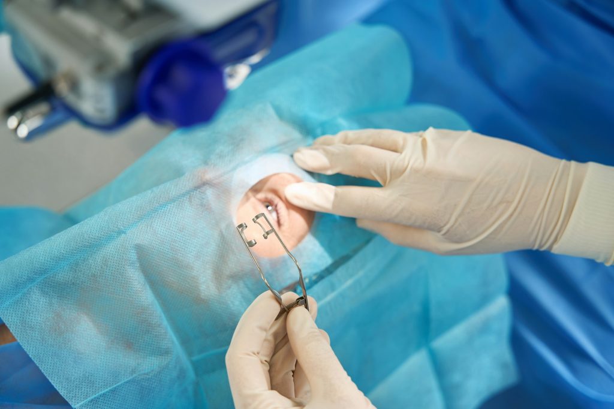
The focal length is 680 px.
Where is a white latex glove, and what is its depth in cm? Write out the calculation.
Pixel: (442, 189)
Edge pixels: (290, 185), (575, 202)
Apparent span = sqrt((575 - 290)^2 + (202 - 185)^2) = 286 px
True span: about 18.8 cm
Distance from the camera = focal length * true span / apparent span = 680 * 18.8 / 286 = 44.7 cm
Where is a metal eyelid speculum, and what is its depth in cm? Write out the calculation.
Pixel: (262, 276)
Edge pixels: (252, 219), (307, 310)
Apparent span = sqrt((307 - 252)^2 + (310 - 219)^2) = 106 px
True span: about 6.4 cm
Distance from the camera = focal length * true span / apparent span = 680 * 6.4 / 106 = 41.1 cm
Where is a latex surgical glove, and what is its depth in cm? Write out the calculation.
Pixel: (286, 361)
Edge pixels: (237, 328), (372, 407)
Apparent span = sqrt((372 - 237)^2 + (407 - 328)^2) = 156 px
True span: about 8.9 cm
Distance from the camera = focal length * true span / apparent span = 680 * 8.9 / 156 = 38.8 cm
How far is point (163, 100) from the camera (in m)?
0.601
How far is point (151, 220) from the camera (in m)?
0.397
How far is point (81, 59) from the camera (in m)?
0.578
